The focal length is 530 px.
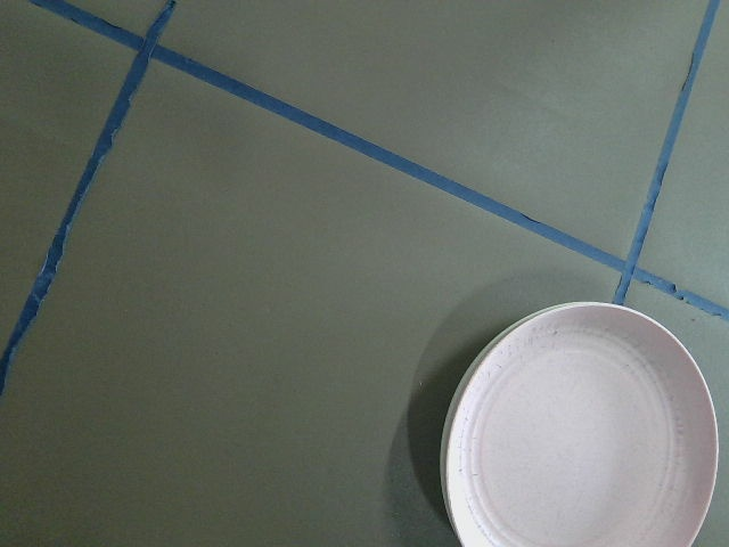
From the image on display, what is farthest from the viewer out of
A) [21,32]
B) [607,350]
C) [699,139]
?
[699,139]

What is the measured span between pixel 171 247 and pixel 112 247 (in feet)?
0.12

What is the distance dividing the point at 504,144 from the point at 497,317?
0.447 ft

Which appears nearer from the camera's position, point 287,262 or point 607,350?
point 287,262

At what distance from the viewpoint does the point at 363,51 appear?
1.290ft

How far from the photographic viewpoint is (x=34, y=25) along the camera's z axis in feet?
1.13

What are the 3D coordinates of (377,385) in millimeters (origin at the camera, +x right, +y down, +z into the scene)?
(9, 81, 391)

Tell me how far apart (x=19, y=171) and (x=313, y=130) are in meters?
0.20

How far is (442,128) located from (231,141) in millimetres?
158

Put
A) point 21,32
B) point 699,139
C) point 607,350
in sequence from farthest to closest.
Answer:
point 699,139 > point 607,350 > point 21,32

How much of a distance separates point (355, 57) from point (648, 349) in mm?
318

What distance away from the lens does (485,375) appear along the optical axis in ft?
1.28

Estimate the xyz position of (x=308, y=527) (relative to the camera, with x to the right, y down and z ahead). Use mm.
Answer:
(-41, 179, 379)

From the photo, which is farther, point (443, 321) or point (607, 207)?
point (607, 207)

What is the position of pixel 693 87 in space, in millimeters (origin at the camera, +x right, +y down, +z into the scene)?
(284, -164, 456)

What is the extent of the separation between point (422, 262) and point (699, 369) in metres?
0.27

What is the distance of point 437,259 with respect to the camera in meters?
0.40

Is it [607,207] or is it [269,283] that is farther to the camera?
[607,207]

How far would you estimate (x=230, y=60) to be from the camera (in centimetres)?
37.2

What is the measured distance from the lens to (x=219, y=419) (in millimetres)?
367

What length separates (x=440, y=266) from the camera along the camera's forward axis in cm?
40.3

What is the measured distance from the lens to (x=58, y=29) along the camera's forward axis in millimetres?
349

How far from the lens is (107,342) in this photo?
0.35m
